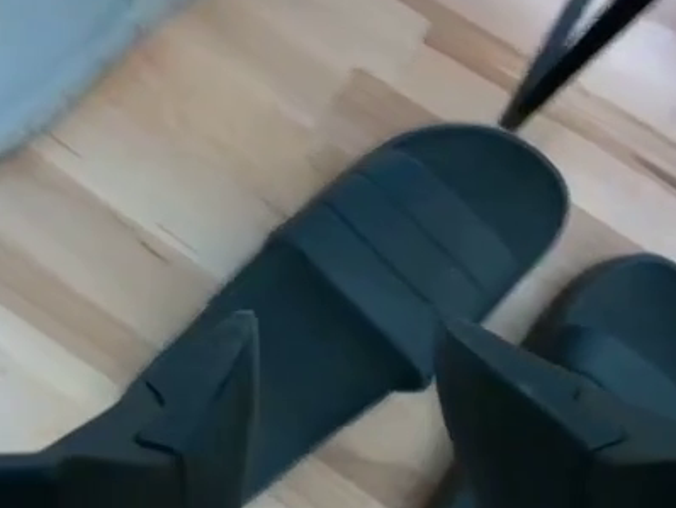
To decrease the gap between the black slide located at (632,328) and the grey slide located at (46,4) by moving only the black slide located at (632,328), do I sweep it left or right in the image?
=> left
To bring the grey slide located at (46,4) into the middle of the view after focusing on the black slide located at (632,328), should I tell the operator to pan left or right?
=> left
